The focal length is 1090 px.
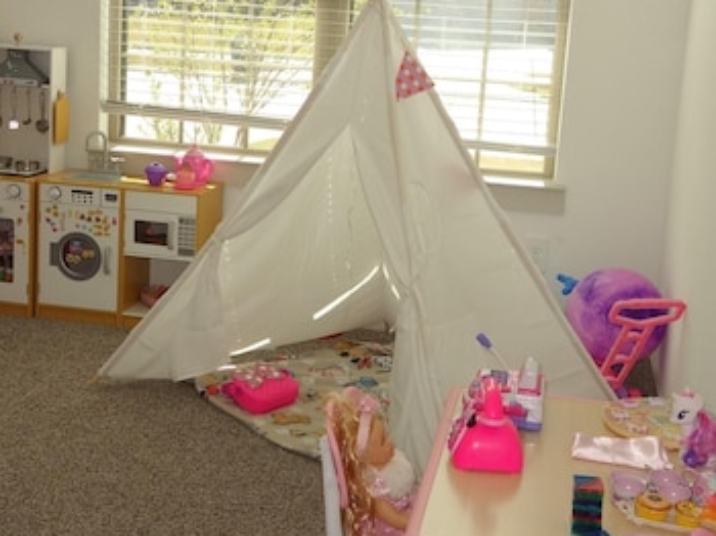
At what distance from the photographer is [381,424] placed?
2475 millimetres

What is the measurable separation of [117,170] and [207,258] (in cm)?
139

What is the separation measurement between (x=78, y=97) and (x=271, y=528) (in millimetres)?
2643

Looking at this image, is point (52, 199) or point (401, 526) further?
point (52, 199)

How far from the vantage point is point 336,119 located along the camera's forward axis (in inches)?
139

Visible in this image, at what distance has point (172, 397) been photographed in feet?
12.9

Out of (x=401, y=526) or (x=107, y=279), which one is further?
(x=107, y=279)

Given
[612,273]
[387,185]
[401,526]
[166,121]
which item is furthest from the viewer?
[166,121]

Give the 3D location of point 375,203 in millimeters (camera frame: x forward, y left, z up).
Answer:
(3431, -55, 204)

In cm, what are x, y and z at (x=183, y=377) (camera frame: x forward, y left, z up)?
(389, 62, -38)

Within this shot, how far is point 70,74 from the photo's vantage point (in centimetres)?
493

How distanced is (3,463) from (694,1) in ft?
9.94

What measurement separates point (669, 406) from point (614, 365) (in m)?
1.33

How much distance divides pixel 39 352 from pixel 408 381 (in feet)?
5.76

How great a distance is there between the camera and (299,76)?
15.9 feet

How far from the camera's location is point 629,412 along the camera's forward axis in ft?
8.03

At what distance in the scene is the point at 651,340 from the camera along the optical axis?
385 centimetres

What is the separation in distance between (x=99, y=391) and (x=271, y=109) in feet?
5.20

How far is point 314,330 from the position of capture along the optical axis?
442 cm

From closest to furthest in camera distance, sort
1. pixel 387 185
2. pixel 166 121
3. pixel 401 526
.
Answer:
pixel 401 526
pixel 387 185
pixel 166 121

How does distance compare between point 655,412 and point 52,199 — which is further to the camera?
point 52,199

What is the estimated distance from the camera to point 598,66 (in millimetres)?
4525

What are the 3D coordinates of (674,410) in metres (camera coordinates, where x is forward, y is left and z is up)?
(2.41, -0.69, -0.31)
